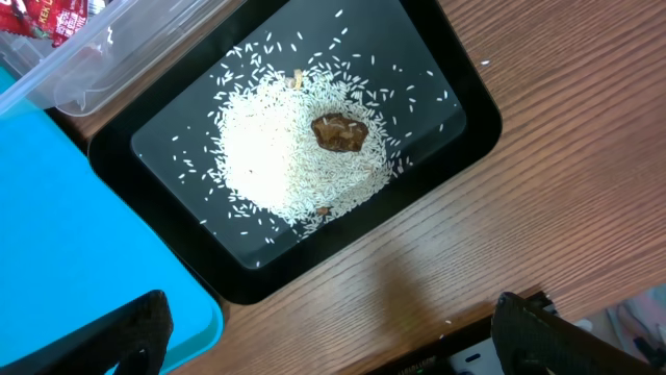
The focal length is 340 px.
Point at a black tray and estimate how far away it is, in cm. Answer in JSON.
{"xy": [444, 151], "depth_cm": 29.1}
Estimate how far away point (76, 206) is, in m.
0.306
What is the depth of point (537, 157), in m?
0.300
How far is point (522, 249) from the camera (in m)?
0.332
